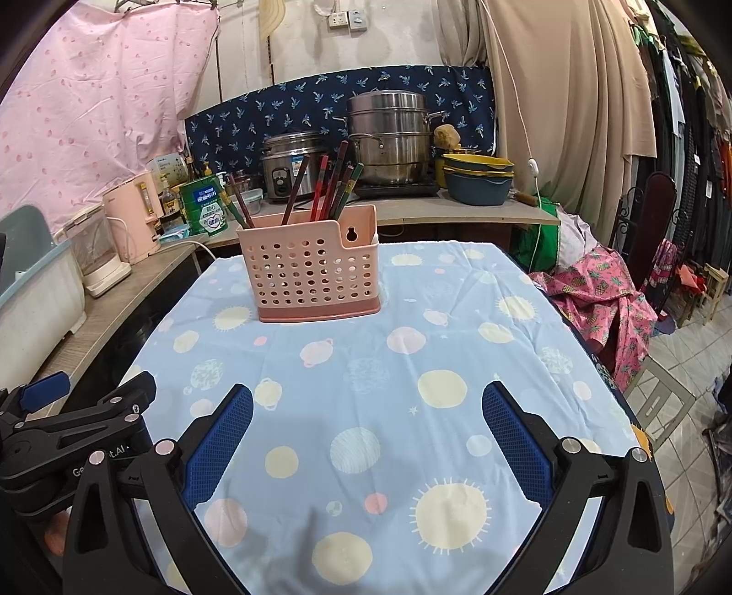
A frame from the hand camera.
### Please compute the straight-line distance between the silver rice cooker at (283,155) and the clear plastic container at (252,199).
0.186 meters.

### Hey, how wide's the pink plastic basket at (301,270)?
0.178 meters.

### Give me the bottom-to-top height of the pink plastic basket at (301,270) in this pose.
0.136 meters.

